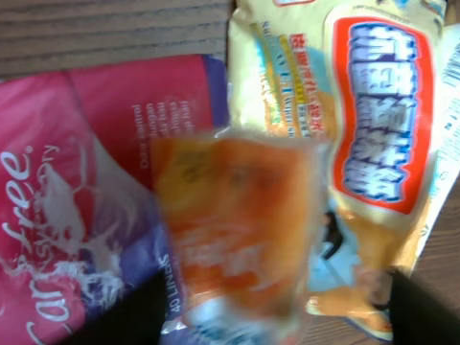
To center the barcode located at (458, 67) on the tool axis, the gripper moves 0.10 m to the right and 0.05 m up.
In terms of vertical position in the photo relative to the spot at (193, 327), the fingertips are further up.
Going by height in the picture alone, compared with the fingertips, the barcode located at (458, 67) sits higher.
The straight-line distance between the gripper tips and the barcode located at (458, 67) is 0.16 m.
